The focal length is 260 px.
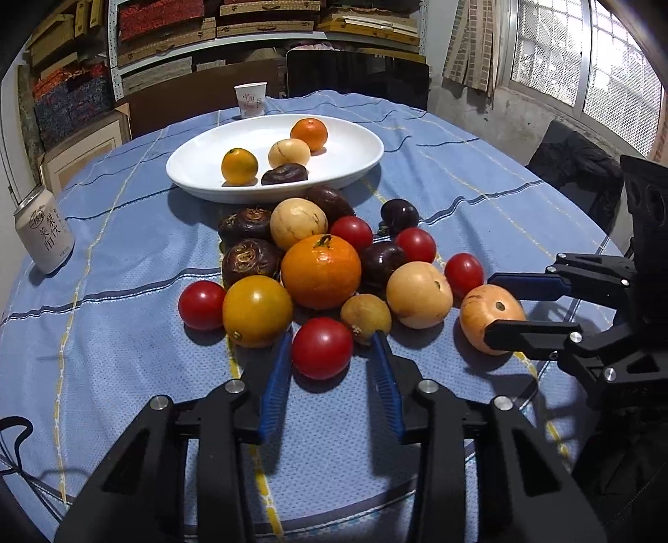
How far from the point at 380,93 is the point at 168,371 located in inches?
66.96

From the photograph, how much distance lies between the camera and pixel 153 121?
0.896m

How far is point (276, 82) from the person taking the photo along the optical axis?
1.077 m

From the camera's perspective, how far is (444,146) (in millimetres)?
382

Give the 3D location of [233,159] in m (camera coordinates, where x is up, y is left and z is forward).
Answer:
(0.111, 0.093, 0.215)

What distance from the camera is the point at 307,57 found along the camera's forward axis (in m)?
0.974

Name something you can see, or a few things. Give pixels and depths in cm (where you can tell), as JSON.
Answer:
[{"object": "dark chair", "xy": [576, 167]}, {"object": "white oval plate", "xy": [355, 140], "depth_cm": 30.9}, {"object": "paper cup", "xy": [249, 100], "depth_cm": 43.8}, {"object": "drink can", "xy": [44, 234]}, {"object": "yellow tomato", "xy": [257, 311], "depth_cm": 11.8}]

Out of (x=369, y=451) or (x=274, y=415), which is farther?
(x=369, y=451)

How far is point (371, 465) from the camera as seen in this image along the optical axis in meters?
0.093

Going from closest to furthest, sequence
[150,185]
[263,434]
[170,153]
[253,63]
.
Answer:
[263,434], [150,185], [170,153], [253,63]

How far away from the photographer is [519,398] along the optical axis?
10.3 centimetres

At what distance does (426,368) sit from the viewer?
0.129m

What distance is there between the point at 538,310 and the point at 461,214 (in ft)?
0.393

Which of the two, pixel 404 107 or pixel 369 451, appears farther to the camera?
pixel 404 107

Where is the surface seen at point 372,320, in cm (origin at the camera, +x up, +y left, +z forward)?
(-2.3, -2.1, 12.7)

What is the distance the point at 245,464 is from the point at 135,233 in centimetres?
23.3

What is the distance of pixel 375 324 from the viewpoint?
126 millimetres

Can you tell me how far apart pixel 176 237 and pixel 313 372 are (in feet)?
0.572
